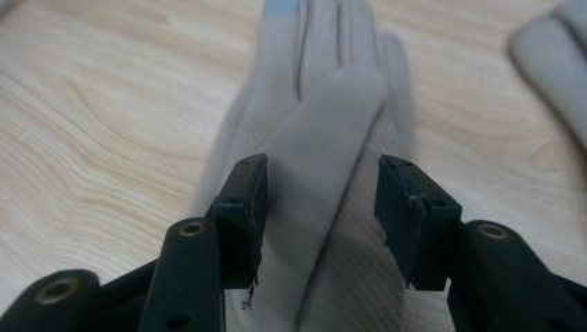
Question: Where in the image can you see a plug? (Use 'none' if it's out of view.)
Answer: none

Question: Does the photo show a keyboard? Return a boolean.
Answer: false

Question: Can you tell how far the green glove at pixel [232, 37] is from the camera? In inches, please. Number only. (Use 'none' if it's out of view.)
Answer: none

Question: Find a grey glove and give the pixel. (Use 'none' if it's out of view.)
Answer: [326, 125]

